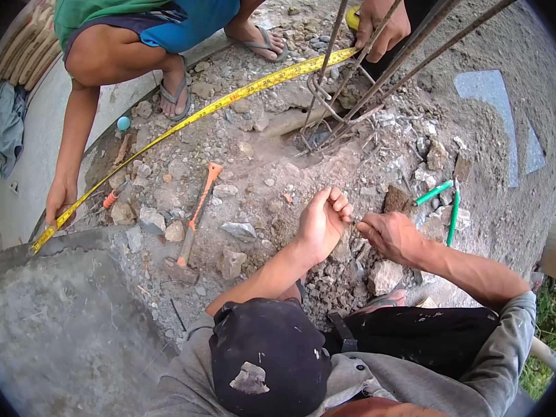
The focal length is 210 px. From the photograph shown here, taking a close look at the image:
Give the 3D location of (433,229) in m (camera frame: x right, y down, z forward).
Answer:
(0.436, 0.058, 0.482)

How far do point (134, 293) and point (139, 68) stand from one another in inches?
28.43

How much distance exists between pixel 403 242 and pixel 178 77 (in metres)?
0.755

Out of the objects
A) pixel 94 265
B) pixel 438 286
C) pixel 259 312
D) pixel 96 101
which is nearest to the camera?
pixel 259 312

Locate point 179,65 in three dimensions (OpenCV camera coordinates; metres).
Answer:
(-0.315, -0.462, 0.521)

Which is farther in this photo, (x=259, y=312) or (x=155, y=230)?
(x=155, y=230)

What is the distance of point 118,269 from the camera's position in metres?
0.582

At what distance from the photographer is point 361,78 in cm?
62.7

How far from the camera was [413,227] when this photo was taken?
1.036 ft

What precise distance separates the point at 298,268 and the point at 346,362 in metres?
0.171

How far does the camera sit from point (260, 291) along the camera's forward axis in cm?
34.2

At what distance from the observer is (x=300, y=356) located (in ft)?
0.450

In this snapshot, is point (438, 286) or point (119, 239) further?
point (119, 239)

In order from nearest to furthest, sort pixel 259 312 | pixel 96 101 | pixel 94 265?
pixel 259 312, pixel 96 101, pixel 94 265

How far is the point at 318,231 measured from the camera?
1.057 ft

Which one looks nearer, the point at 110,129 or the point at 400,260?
the point at 400,260

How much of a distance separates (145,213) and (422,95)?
982mm

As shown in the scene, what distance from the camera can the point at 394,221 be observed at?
30.7cm

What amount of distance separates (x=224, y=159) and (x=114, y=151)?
0.523 metres

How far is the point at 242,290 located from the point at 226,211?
300 mm

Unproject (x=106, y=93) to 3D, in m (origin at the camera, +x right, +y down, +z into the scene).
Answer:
(-0.794, -0.540, 0.639)

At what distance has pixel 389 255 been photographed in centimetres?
31.5

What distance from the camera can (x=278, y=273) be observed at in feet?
1.116
